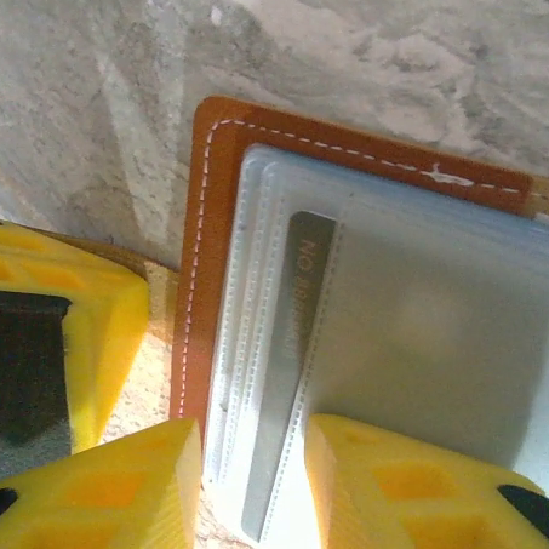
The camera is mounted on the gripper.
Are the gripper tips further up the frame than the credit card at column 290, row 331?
no
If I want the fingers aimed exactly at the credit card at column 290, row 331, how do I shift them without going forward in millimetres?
right by 6 millimetres / up by 20 millimetres
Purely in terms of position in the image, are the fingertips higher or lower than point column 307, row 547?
higher
